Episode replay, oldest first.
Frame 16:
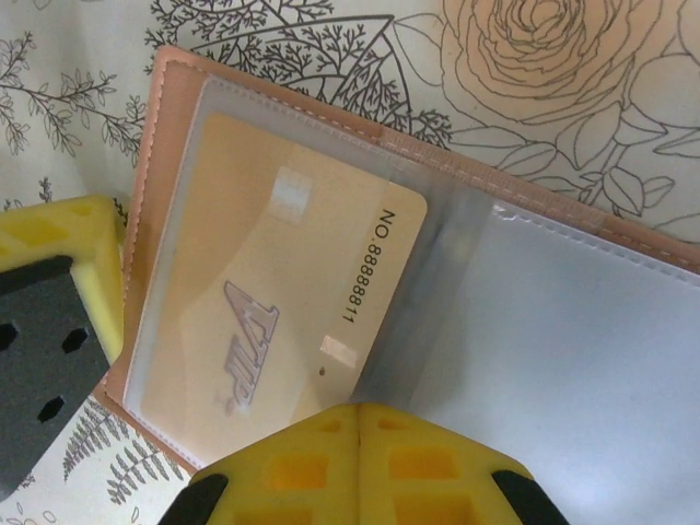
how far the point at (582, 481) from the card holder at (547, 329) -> 33 mm
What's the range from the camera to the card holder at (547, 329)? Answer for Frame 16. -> 82 mm
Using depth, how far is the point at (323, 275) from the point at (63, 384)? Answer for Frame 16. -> 62 mm
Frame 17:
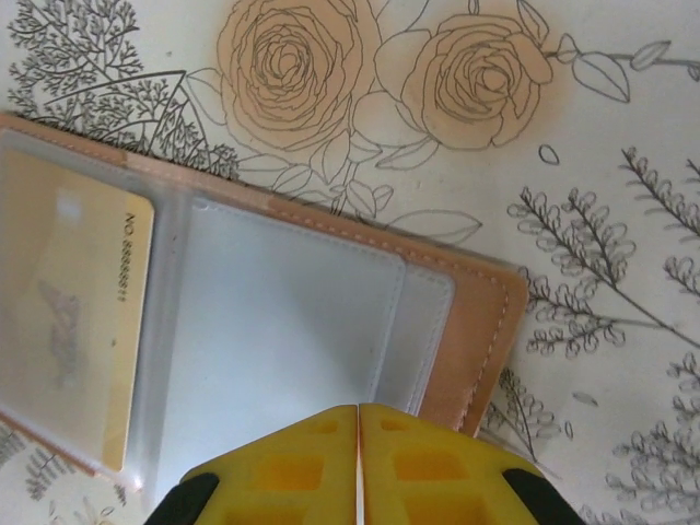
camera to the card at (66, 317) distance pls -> 124 mm
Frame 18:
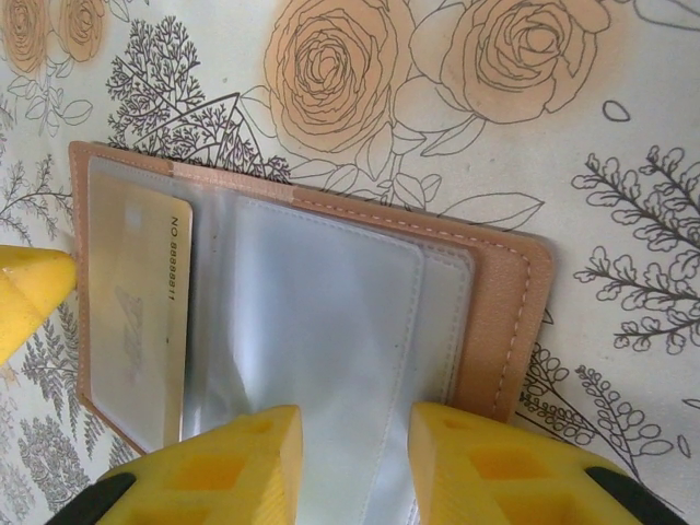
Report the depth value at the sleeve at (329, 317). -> 102 mm
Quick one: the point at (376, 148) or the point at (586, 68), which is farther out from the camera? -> The point at (376, 148)
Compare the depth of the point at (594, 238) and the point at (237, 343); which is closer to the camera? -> The point at (594, 238)
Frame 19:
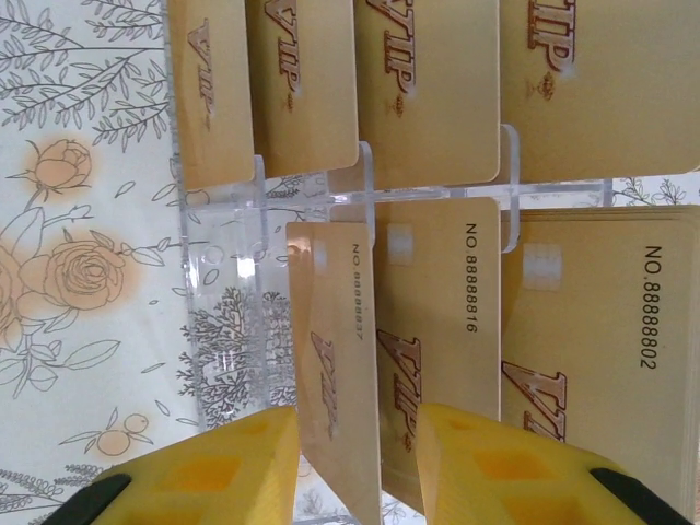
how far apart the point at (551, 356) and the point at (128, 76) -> 165 mm
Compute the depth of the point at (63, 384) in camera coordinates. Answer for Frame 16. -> 93 mm
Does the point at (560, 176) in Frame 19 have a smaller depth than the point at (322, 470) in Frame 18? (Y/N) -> Y
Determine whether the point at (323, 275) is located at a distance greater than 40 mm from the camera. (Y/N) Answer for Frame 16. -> Y
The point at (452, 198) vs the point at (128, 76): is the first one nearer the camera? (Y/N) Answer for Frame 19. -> Y
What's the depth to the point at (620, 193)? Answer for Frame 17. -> 80 mm
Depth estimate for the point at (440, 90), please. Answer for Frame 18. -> 85 mm
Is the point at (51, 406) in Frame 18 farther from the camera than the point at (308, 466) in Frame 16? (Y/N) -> Y
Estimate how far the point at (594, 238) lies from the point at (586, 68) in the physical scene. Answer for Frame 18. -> 29 mm
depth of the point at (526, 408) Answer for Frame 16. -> 86 mm
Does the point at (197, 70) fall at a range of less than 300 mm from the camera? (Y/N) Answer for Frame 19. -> Y
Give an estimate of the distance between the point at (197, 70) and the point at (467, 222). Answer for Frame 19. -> 102 mm
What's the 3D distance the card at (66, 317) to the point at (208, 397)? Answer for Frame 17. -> 50 mm
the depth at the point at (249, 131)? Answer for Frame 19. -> 118 mm
